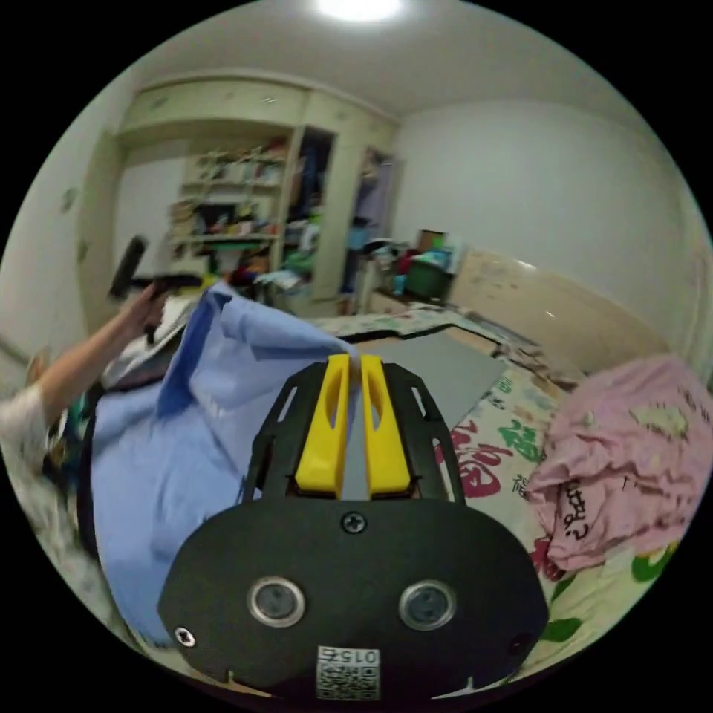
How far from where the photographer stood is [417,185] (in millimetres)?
2811

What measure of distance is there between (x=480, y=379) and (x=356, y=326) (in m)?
0.895

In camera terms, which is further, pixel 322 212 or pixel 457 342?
pixel 322 212

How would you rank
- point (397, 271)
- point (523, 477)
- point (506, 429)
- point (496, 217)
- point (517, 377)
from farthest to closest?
point (397, 271)
point (496, 217)
point (517, 377)
point (506, 429)
point (523, 477)

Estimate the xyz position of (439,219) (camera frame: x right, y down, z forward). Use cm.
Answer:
(130.4, -221.4, 271.2)

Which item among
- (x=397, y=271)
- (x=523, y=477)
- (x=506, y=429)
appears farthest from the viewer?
(x=397, y=271)

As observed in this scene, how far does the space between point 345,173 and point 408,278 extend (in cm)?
233.6

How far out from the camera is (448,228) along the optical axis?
2.631m

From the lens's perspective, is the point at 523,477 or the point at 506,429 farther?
the point at 506,429

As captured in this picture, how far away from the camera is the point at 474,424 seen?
2.517 feet

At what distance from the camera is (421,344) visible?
1.442 metres

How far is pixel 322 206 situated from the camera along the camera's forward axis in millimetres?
3040

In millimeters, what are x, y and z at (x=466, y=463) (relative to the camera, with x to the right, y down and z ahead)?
(365, 332, 593)

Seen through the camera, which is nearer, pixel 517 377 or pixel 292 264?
pixel 517 377

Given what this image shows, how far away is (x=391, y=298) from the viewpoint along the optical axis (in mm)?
2691

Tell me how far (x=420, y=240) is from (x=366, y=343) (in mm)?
2733

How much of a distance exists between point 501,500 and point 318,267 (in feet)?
12.871

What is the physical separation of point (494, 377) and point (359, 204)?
4.319 meters

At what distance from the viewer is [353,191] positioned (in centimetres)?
314.0

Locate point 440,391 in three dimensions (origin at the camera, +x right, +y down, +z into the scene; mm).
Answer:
(395, 140, 938)

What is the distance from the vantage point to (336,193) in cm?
300.4

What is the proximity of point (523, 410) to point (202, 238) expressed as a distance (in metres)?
4.088

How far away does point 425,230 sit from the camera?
290.9 centimetres
